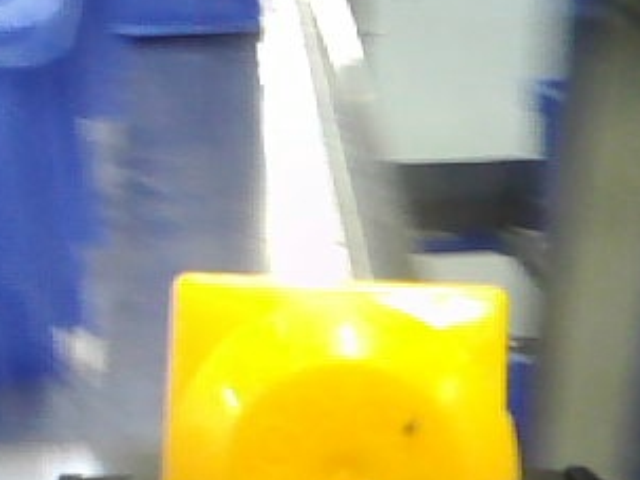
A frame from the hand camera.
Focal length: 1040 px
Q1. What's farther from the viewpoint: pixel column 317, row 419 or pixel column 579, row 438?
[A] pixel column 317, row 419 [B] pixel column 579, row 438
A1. [B] pixel column 579, row 438

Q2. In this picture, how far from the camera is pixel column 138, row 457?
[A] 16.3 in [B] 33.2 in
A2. [A] 16.3 in

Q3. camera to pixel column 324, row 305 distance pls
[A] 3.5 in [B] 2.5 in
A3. [A] 3.5 in

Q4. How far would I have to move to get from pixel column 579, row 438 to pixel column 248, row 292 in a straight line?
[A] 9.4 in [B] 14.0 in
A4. [B] 14.0 in

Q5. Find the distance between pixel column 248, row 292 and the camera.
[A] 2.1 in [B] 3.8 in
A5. [B] 3.8 in

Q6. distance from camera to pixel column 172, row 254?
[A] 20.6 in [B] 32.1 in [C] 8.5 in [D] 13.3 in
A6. [A] 20.6 in

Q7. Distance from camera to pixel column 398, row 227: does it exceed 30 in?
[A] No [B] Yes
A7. [A] No

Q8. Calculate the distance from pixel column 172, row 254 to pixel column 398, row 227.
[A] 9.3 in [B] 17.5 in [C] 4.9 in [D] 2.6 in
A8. [C] 4.9 in

